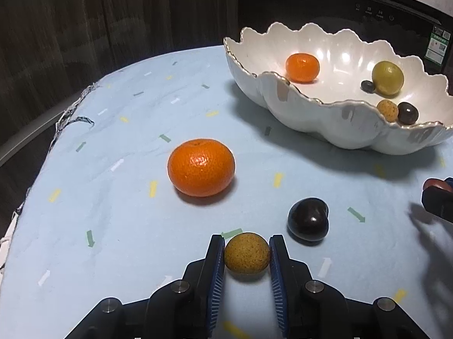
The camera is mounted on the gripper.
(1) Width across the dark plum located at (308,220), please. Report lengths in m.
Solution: That'd be about 0.025m.
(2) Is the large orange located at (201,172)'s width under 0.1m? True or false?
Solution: True
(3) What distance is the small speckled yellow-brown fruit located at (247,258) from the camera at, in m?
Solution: Its depth is about 0.108m.
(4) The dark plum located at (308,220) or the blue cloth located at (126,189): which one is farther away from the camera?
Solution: I'd go with the blue cloth.
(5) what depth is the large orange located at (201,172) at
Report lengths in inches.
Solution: Roughly 5.8in from the viewpoint.
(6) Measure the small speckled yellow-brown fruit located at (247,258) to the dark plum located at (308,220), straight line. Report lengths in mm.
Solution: It's about 47mm.
